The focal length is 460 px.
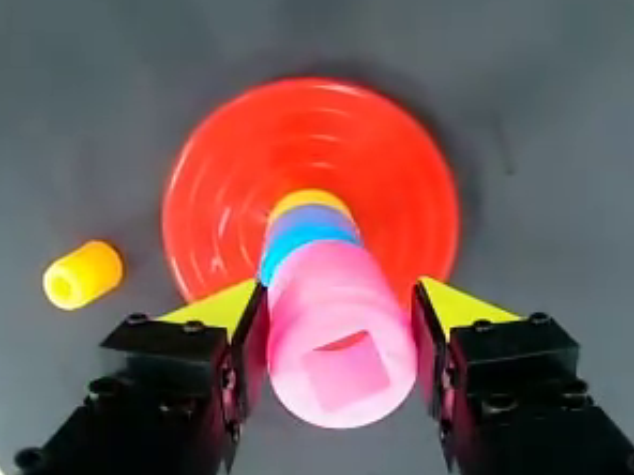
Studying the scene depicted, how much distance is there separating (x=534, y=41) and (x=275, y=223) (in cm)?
19.9

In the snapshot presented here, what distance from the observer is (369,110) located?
0.770ft

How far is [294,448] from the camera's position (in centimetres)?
30.0

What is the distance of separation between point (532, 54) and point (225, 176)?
0.203m

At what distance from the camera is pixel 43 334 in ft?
0.937

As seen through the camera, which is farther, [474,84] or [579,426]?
[474,84]

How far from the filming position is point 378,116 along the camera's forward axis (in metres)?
0.235

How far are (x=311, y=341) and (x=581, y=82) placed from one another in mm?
267

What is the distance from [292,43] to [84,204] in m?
0.167

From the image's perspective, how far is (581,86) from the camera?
25.1cm

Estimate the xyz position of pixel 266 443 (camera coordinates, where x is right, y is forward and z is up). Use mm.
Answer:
(-37, 299, -150)

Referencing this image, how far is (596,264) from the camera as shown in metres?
0.276

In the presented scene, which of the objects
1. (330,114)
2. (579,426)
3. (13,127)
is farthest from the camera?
(13,127)

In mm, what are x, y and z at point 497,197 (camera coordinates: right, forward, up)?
(112, 266, 21)

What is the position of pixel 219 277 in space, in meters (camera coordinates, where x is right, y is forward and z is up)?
(-0.054, 0.252, -0.024)

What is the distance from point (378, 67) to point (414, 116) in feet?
0.119

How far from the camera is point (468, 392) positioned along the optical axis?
77 millimetres

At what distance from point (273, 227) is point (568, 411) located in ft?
0.511

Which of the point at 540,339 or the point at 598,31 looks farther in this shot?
the point at 598,31

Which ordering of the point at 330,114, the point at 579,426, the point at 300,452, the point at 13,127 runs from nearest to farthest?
1. the point at 579,426
2. the point at 330,114
3. the point at 13,127
4. the point at 300,452

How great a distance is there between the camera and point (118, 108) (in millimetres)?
254

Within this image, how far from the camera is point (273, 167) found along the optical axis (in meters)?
0.239

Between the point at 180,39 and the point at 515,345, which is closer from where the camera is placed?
the point at 515,345
